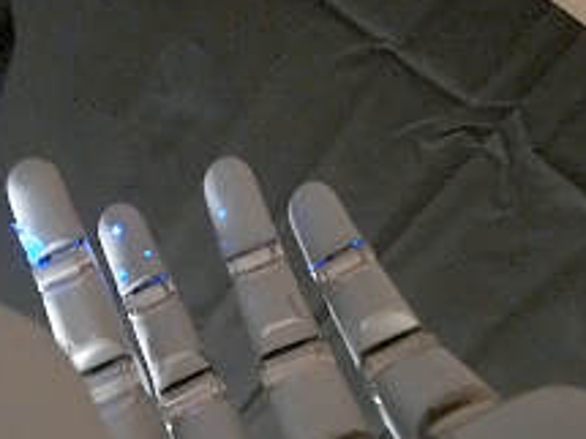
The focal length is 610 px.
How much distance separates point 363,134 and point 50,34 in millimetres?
351

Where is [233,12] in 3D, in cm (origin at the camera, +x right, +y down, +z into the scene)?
(-6.3, -17.3, 61.0)

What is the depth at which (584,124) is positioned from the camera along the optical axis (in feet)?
1.773

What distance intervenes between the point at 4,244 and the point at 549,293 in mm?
545

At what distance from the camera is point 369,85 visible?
579mm

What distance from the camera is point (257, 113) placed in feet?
1.962

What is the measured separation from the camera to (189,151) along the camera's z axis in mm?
611

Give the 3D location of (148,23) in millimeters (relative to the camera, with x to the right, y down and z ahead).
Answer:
(-149, -177, 630)

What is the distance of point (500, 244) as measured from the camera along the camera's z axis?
1.782ft

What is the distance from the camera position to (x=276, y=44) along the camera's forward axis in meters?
0.599

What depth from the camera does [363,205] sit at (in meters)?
0.570

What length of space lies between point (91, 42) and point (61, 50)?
0.039 m

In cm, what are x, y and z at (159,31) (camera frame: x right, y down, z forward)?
(-13.7, -16.8, 62.7)

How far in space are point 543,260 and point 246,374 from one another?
258 millimetres

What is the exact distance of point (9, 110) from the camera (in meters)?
0.668

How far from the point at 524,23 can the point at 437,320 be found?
0.219 meters

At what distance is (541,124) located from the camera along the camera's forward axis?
1.794 feet
